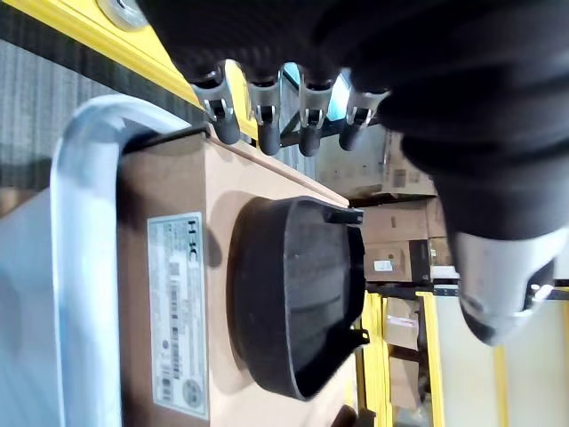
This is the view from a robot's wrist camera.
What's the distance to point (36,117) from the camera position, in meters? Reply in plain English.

From the viewpoint of this photo, point (36,117) is 0.488 meters away.

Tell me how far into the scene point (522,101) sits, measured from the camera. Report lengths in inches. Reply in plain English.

From where the picture was taken, point (522,101) is about 2.7 inches away.

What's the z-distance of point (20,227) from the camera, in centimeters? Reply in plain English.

The camera is separated from point (20,227) by 25.2 centimeters.

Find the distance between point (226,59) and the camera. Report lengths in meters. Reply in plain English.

Point (226,59) sits 0.087 meters from the camera.

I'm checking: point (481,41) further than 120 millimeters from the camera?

No.

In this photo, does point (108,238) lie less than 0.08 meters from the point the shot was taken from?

No.

